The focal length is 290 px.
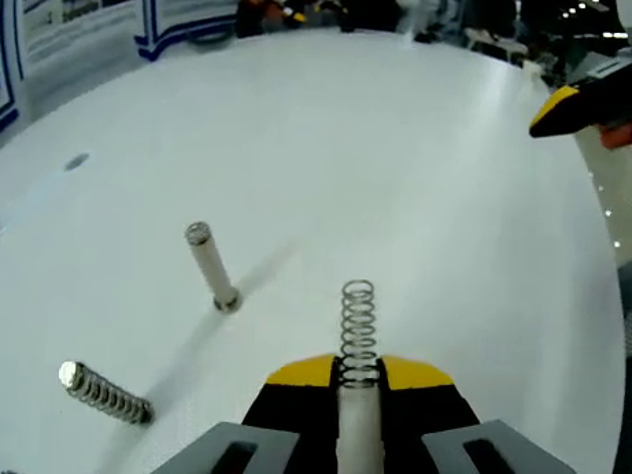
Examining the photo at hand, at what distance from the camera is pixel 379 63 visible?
595 mm

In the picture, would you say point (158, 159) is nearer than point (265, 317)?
No

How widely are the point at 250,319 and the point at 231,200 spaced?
0.348ft

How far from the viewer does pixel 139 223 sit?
20.4 cm

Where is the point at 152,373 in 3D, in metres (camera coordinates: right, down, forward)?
(-0.090, 0.073, 0.127)

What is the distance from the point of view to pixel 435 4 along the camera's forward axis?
1872 mm

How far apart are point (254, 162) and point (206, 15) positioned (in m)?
2.307

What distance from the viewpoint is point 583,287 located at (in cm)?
15.2

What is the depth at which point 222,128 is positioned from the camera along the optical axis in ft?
1.040

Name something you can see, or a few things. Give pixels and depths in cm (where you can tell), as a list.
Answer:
- sprung pin [104,392]
- white counter [362,133]: 30.5 cm
- spring [359,319]: 15.2 cm
- bare pin [210,265]: 12.9 cm

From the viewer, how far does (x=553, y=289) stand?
155 mm

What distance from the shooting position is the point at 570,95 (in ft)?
0.357

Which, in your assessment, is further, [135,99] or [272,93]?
[135,99]

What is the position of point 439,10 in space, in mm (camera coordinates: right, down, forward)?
(1107, -2165, 1958)

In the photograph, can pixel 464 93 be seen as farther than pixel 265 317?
Yes

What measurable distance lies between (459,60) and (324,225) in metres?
0.960

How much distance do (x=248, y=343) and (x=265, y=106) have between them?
0.323 metres

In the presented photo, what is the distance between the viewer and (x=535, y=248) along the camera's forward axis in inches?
7.21
